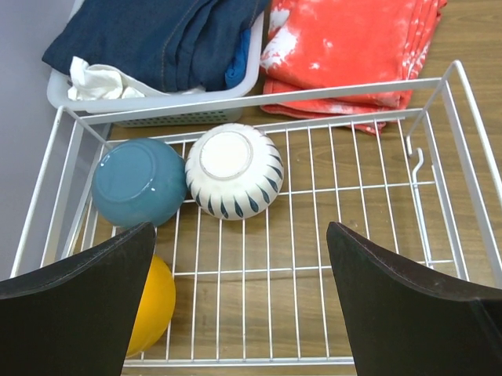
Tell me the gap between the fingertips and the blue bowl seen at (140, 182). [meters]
About 0.215 m straight-line.
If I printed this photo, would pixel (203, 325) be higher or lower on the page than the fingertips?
In the photo, pixel (203, 325) appears lower than the fingertips.
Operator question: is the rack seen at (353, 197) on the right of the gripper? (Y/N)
Y.
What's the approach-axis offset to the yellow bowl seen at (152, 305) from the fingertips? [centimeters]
2.2 cm from the fingertips.
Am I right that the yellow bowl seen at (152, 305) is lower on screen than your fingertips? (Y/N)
Y.
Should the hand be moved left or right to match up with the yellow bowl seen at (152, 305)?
That's left.
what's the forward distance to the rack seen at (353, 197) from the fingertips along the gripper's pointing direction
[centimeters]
15.9 cm more.
